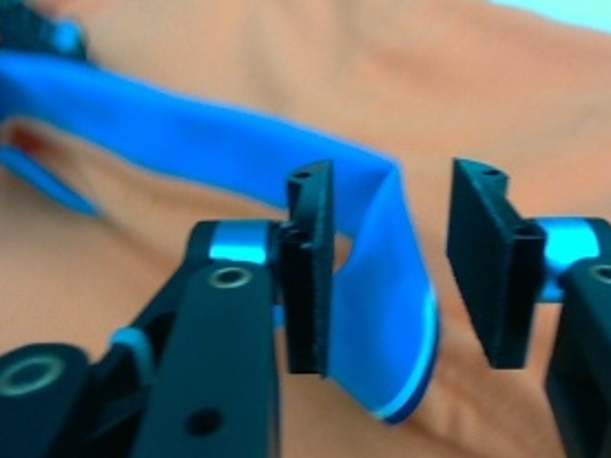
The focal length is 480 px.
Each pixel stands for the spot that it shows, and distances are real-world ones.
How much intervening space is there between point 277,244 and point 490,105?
17.7 centimetres

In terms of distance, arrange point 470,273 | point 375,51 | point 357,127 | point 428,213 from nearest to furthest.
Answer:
1. point 470,273
2. point 428,213
3. point 357,127
4. point 375,51

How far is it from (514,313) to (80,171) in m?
0.208

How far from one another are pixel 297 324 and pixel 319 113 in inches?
6.43

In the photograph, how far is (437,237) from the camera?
0.184 metres

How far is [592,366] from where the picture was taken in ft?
0.201

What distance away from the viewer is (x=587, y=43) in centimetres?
23.8

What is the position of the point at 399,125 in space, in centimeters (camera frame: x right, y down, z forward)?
(4.4, -4.9, 22.1)

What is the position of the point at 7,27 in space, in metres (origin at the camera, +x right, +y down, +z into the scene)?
(-0.131, -0.090, 0.226)

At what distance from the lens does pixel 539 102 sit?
21.9 cm

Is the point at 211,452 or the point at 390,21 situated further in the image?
the point at 390,21

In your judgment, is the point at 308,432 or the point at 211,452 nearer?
the point at 211,452

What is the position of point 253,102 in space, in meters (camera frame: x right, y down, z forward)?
(-0.025, -0.063, 0.244)

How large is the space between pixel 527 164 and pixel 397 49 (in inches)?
3.92

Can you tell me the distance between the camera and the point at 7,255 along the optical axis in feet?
0.702

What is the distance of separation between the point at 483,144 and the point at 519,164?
0.059ft

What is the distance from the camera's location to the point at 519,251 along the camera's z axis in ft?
0.258

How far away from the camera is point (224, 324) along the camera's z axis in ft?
0.217

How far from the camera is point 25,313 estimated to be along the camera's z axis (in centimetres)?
19.7

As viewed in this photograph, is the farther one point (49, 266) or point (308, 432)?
point (49, 266)

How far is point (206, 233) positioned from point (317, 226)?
2.0 cm

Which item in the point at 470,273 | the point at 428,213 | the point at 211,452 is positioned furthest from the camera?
the point at 428,213

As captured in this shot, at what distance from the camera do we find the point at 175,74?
268 millimetres
